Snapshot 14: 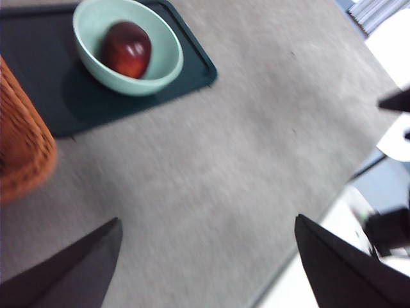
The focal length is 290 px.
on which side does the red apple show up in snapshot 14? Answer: left
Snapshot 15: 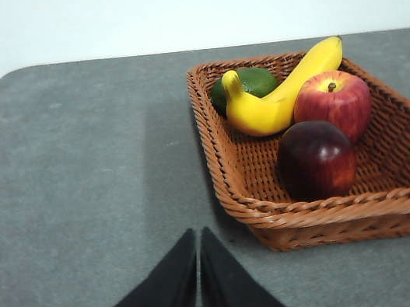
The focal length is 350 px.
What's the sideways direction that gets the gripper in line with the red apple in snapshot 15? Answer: right
